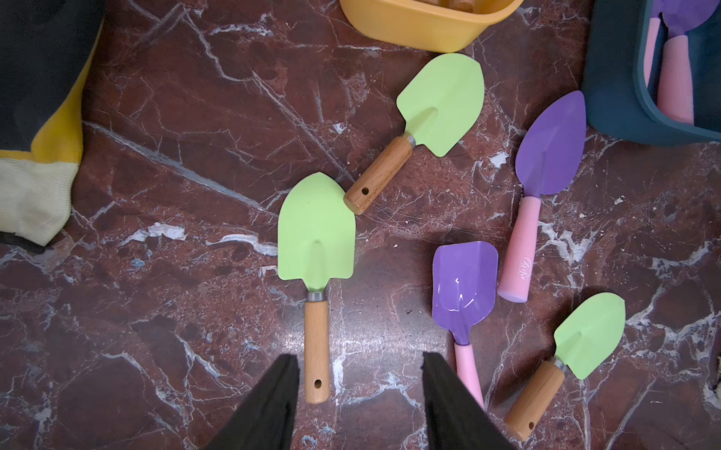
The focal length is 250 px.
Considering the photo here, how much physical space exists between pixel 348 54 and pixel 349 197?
13.7cm

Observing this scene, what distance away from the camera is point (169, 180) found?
230 mm

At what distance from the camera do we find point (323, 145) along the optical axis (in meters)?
0.247

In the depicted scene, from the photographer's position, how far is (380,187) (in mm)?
227

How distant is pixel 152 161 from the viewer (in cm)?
22.7

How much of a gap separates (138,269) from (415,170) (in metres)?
0.276

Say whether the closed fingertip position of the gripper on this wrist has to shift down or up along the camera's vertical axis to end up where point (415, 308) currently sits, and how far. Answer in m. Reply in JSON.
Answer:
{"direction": "down", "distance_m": 0.034}

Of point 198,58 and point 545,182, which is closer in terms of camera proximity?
point 198,58

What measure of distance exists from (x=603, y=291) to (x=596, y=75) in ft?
0.739

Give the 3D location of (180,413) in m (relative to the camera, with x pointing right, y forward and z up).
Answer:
(-0.168, 0.238, -0.168)

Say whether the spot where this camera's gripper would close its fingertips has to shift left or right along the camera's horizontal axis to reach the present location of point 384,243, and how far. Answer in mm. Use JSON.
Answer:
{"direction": "right", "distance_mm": 26}

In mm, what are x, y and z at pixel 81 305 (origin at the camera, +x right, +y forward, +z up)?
(-247, 224, -68)

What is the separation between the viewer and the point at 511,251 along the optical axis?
9.95 inches

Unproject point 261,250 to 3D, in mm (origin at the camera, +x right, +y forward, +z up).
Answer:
(-93, 243, -24)

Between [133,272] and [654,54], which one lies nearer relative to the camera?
[133,272]

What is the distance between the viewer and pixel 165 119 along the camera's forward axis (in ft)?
0.747

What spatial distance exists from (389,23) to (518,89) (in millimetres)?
159

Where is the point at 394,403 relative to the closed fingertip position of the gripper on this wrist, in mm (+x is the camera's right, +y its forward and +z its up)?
(37, 171, -127)

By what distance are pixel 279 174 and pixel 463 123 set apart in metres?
0.192

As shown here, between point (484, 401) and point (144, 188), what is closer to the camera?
point (144, 188)

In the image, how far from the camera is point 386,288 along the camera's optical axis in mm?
261

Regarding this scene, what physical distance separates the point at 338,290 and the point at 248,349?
10.1cm

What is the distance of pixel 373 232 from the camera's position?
10.12 inches

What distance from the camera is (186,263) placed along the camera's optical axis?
23.4 centimetres

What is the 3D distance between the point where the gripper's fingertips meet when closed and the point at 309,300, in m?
0.149
